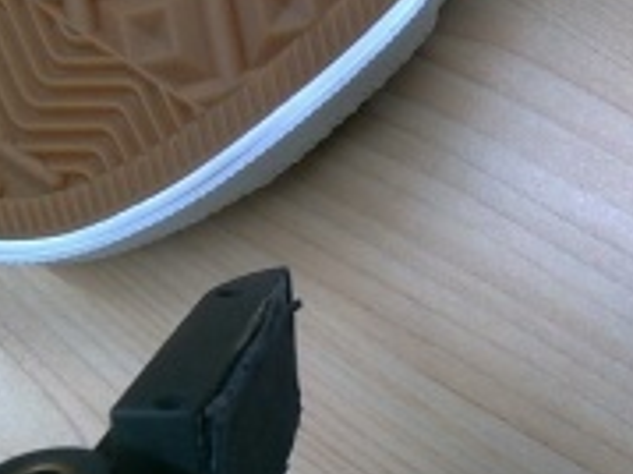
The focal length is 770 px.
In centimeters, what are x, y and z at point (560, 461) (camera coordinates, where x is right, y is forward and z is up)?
(4.9, 14.9, -4.6)

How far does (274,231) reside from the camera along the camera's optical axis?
174 mm

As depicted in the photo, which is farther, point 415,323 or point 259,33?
point 415,323

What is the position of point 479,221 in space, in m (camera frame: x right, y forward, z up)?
(0.036, 0.168, 0.004)

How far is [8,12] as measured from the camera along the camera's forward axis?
14.7cm

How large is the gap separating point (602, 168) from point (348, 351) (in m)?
0.07

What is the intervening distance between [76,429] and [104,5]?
0.273 feet

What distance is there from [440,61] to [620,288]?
68mm

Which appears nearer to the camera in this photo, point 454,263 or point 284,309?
point 284,309

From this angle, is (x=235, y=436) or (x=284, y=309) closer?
(x=235, y=436)

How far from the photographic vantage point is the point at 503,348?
15.8cm

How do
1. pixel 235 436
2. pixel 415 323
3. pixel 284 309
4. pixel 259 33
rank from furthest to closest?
pixel 415 323 → pixel 259 33 → pixel 284 309 → pixel 235 436

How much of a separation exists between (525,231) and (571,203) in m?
0.01

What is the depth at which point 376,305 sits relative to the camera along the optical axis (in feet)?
0.54

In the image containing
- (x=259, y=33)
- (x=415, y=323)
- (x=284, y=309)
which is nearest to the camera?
(x=284, y=309)

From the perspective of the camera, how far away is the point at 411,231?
16.9 centimetres

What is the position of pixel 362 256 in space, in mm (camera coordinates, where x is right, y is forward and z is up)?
(11, 169, -4)

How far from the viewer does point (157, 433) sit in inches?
2.81

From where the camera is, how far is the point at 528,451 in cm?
15.0

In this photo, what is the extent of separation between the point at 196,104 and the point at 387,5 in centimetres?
3.8

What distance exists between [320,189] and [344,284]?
0.02 metres

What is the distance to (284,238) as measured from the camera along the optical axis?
0.567 ft

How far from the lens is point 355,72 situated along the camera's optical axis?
5.38 inches
